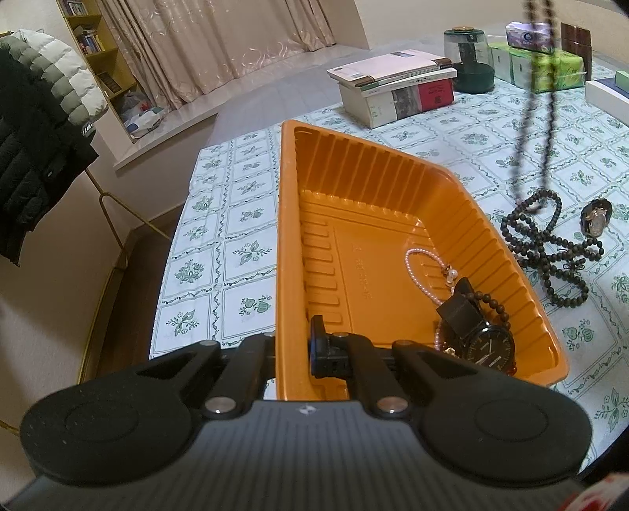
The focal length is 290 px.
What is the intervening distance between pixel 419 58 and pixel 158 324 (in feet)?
2.268

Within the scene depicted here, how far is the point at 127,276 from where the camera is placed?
138.2 centimetres

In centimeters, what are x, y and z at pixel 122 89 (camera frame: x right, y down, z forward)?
(-128.6, -111.1, 151.9)

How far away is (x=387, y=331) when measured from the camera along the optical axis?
203 mm

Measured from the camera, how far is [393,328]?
206 millimetres

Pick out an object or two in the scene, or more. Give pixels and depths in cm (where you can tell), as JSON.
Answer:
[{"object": "worktop", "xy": [220, 220], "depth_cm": 45.5}, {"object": "dark bead strand", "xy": [550, 244]}, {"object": "orange tray", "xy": [377, 189], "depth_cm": 30.6}]

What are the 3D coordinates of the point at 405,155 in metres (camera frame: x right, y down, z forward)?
(0.106, -0.100, 0.292)

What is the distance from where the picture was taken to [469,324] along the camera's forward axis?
179 millimetres

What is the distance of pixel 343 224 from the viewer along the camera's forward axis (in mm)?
279

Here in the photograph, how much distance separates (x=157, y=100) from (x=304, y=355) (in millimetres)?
2211

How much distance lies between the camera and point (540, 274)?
0.225 m

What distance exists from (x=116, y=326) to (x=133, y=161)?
0.859 m

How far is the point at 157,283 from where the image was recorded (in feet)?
4.128

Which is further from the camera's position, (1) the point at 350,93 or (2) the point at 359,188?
(1) the point at 350,93

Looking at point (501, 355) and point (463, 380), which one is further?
point (501, 355)

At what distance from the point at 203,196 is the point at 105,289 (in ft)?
3.604

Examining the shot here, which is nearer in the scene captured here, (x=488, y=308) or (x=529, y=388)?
(x=529, y=388)

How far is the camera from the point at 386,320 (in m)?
0.210
